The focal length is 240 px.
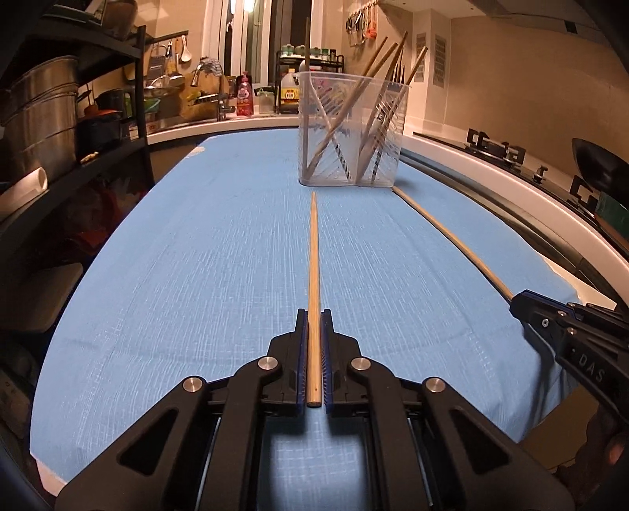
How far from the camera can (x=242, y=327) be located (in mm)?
127

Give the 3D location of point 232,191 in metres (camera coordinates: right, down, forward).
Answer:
(-0.107, -0.083, 0.294)

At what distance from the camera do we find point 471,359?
4.25 inches

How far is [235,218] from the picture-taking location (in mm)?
232

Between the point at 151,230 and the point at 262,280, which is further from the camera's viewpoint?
the point at 151,230

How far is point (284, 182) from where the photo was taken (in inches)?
12.77

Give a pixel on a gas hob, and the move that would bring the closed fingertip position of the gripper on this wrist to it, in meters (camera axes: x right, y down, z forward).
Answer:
(495, 147), offset (0.547, -0.363, 0.394)

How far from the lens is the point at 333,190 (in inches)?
12.15

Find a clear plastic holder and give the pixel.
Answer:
(350,130)

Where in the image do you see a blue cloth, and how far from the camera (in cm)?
(188, 275), 15.9 cm

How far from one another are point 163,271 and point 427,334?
18.9cm

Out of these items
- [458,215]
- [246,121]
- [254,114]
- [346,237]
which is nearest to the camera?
[346,237]

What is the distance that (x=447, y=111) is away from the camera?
94.7cm

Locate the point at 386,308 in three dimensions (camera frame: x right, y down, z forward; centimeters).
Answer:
(4.4, 3.3, 14.2)

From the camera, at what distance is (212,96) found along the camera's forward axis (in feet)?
3.264

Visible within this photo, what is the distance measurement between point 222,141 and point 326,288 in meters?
0.651

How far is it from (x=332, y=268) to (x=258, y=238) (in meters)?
0.072

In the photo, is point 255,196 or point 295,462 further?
point 255,196

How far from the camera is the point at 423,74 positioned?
0.861 meters

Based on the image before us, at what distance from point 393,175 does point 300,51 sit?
4.186 ft
